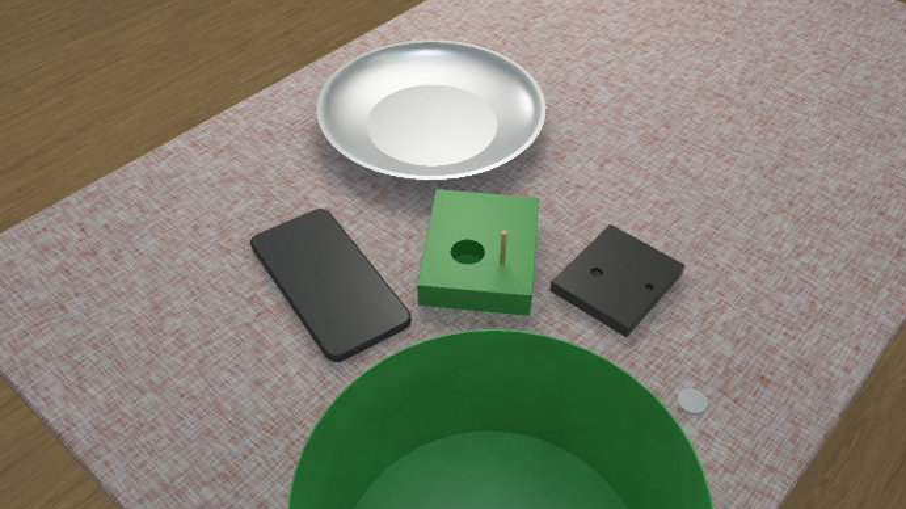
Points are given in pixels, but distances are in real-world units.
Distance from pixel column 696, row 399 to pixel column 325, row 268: 31.4 cm
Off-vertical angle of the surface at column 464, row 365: 4°
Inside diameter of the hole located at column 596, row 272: 1.1 cm
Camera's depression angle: 47°
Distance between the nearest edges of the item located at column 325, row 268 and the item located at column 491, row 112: 5.2 cm
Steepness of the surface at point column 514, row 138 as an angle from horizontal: 24°
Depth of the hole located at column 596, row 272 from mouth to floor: 0.4 cm
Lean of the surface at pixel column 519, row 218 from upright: 90°
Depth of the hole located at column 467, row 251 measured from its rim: 1.8 cm
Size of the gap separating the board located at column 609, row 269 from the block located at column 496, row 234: 1.5 cm
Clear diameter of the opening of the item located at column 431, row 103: 21.6 cm
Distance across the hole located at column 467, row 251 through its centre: 2.8 cm
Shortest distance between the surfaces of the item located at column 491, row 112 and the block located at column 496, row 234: 1.1 cm
